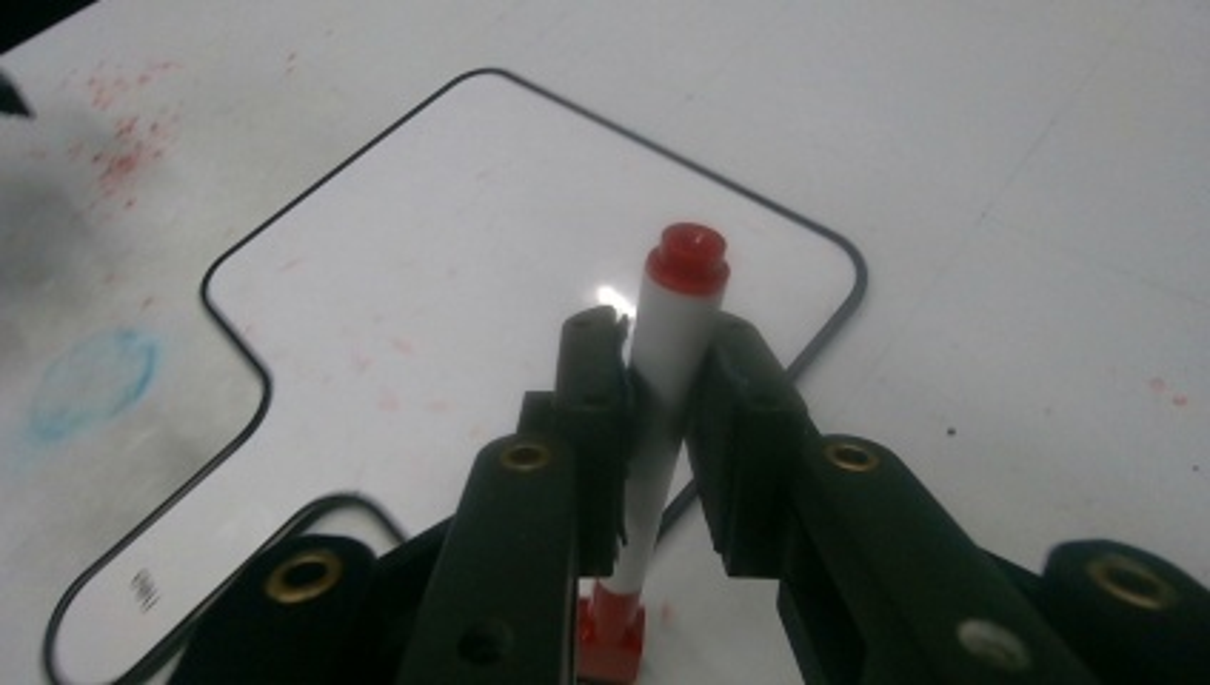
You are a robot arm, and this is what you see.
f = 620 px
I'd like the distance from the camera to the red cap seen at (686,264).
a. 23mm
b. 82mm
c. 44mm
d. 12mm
b
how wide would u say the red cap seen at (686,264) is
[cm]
1.0cm.
